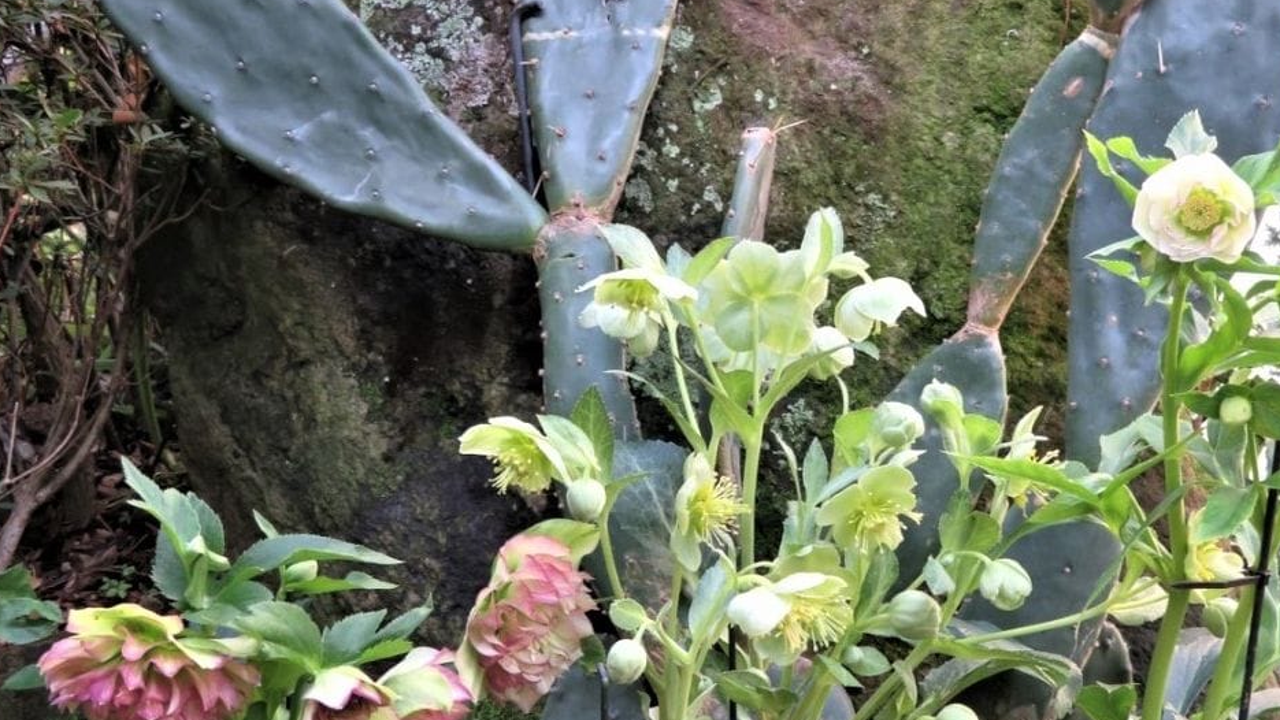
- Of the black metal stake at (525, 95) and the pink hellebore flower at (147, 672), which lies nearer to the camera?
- the pink hellebore flower
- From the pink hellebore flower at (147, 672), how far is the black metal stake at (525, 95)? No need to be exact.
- 39 centimeters
